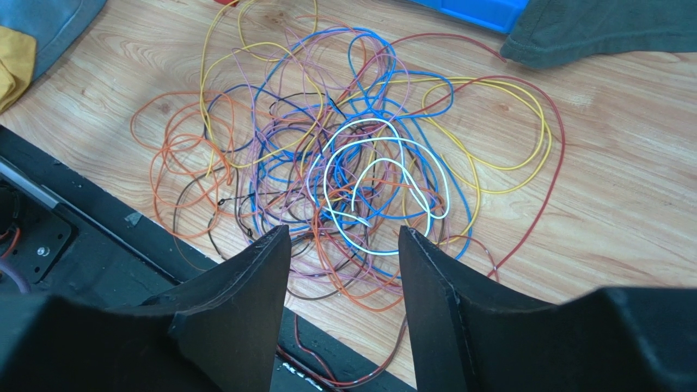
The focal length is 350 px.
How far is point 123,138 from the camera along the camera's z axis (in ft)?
1.356

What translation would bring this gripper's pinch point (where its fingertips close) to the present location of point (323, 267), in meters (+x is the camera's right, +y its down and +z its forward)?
(-0.018, 0.049, 0.171)

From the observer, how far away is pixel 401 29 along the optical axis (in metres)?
0.378

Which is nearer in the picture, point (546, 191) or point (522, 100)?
point (546, 191)

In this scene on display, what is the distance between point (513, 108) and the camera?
1.083ft

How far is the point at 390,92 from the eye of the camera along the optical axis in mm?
359

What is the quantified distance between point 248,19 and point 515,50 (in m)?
0.305

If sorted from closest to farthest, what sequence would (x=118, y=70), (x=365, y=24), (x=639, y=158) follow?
(x=639, y=158) → (x=365, y=24) → (x=118, y=70)

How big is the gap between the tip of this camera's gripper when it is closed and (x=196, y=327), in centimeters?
9.4

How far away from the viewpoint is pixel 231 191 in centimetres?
36.3

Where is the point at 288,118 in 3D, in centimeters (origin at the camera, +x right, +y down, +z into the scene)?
(-5.8, -8.0, 36.8)

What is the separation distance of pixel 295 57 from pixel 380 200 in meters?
0.194

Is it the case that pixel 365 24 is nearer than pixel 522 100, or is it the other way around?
pixel 522 100

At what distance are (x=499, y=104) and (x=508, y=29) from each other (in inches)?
2.71

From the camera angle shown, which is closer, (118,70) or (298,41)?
(298,41)

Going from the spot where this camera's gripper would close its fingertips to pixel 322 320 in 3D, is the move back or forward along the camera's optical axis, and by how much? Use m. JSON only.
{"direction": "forward", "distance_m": 0.161}

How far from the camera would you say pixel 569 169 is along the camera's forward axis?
0.305 metres

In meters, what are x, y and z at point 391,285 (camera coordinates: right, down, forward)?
(0.042, 0.079, 0.306)

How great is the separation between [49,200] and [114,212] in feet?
0.253

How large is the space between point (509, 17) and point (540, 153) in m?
0.125

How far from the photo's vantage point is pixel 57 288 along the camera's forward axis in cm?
36.7

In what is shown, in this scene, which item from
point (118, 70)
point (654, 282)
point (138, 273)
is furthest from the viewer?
point (118, 70)

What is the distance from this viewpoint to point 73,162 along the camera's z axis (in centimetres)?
41.7

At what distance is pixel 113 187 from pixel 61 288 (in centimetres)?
11.8

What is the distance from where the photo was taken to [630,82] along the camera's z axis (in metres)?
0.315

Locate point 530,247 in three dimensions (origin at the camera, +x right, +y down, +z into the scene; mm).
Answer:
(157, 44, 294)

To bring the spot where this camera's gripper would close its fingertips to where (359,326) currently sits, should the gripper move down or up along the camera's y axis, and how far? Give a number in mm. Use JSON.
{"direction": "down", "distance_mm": 97}
